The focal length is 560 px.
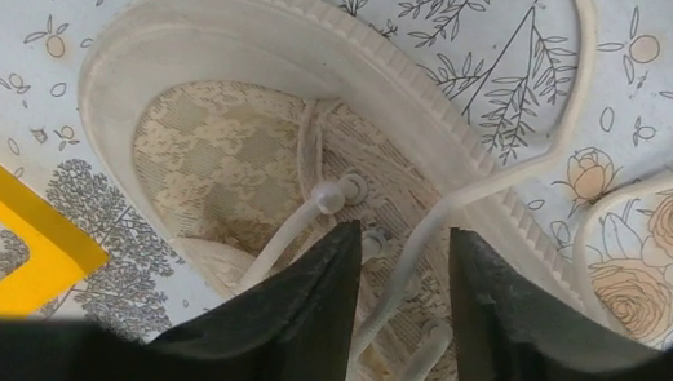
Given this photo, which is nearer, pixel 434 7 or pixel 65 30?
pixel 434 7

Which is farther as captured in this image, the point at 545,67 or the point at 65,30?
the point at 65,30

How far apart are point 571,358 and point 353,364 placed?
0.096 meters

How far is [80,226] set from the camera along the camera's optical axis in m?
0.265

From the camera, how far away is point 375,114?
161mm

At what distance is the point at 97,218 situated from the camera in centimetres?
26.1

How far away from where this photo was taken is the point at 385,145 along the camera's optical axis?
161mm

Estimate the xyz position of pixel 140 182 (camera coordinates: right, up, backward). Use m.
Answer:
(-0.060, 0.003, -0.183)

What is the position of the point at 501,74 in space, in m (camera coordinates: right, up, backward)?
(0.057, 0.040, -0.185)

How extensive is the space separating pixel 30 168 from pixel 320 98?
0.164m

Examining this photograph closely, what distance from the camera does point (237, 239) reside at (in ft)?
0.625

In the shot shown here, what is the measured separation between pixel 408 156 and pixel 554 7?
0.234 ft

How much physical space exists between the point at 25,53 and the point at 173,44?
112 millimetres

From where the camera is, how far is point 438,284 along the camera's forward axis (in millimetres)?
156

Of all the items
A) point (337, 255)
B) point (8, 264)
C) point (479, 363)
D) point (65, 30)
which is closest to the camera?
point (479, 363)

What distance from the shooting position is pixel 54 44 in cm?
23.3

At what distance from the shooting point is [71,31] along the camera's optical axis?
229 millimetres

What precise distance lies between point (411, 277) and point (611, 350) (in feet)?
0.291

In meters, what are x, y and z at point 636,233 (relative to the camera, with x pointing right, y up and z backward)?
(0.109, -0.016, -0.191)

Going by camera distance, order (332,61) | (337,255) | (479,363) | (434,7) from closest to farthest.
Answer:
(479,363) < (337,255) < (332,61) < (434,7)

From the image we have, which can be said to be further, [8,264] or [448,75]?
[8,264]

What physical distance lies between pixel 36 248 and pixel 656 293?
10.04 inches

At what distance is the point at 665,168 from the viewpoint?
0.179 metres
